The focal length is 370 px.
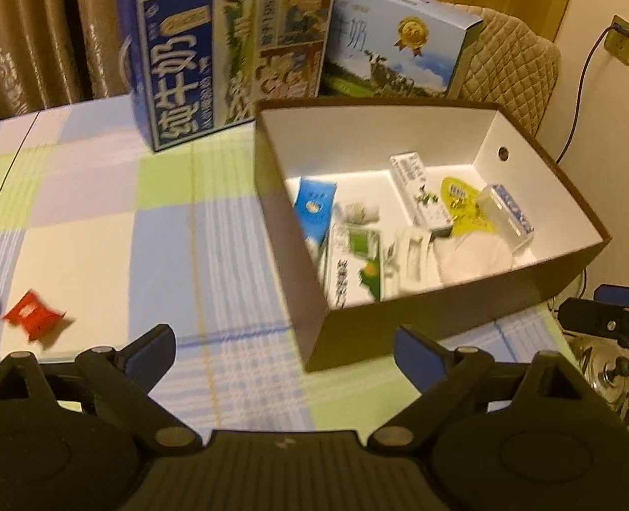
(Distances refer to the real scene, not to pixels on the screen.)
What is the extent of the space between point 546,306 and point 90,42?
1.561 m

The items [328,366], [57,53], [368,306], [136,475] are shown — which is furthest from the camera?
[57,53]

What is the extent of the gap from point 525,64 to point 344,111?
1.855 ft

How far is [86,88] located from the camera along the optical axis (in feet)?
4.014

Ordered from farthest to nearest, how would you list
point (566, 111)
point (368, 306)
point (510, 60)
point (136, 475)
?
point (566, 111)
point (510, 60)
point (368, 306)
point (136, 475)

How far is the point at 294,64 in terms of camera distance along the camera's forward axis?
0.487 metres

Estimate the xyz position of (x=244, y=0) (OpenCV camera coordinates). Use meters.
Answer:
(-0.077, -0.300, 0.362)

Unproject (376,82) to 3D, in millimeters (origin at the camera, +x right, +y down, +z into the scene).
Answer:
(98, -263, 528)

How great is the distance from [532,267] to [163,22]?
0.433 meters

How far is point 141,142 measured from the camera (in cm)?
46.5

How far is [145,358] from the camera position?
107 mm

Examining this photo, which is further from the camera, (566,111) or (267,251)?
(566,111)

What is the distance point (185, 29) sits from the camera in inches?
13.66

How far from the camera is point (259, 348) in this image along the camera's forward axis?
1.062 feet

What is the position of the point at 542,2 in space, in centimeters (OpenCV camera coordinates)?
(52.4, -54.7, 57.3)

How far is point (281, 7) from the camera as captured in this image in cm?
39.8

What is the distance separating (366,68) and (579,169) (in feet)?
1.961

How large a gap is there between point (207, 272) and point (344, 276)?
135 mm

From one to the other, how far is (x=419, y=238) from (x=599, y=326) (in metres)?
0.244

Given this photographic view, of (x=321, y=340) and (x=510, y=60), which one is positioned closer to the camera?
(x=321, y=340)

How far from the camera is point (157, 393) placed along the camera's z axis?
282 millimetres

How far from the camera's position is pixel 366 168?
0.477 m

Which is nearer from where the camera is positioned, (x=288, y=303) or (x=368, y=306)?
(x=368, y=306)
